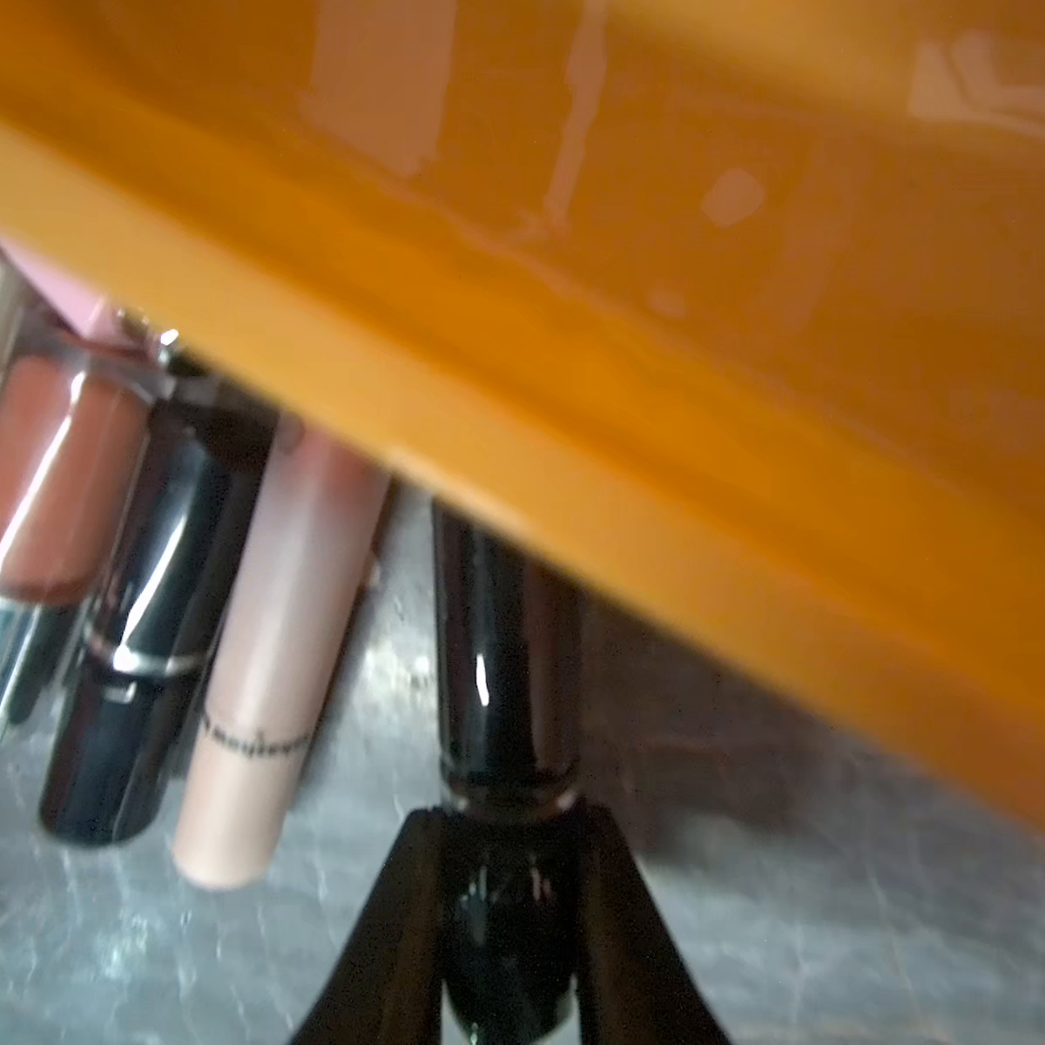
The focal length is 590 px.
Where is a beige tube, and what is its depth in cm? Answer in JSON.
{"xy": [321, 488], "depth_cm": 8.9}
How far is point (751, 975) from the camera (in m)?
0.107
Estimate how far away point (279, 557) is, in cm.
9.2
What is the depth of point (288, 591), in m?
0.092
